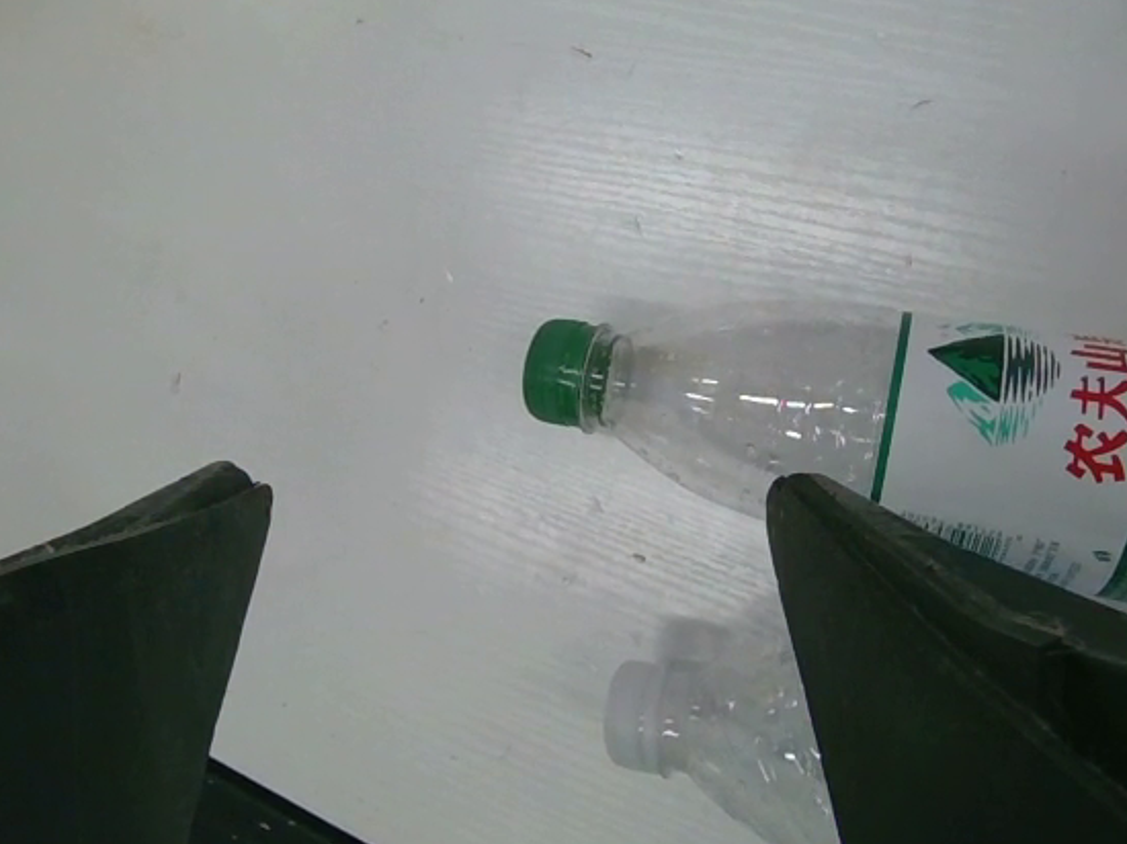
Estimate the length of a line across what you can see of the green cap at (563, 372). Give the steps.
Actual size ~ 3.1 cm
Edge pixels: (558, 425), (569, 321)
Size in the image = sqrt((569 - 558)**2 + (425 - 321)**2) = 105 px
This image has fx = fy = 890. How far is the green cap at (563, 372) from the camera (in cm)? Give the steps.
Distance from the camera = focal length * actual size / size in the image = 890 * 3.1 / 105 = 26.3 cm
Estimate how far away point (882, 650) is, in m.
0.104
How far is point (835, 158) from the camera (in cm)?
26.7
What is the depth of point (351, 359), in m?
0.333
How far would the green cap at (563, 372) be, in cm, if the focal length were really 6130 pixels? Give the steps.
Distance from the camera = focal length * actual size / size in the image = 6130 * 3.1 / 105 = 181.0 cm
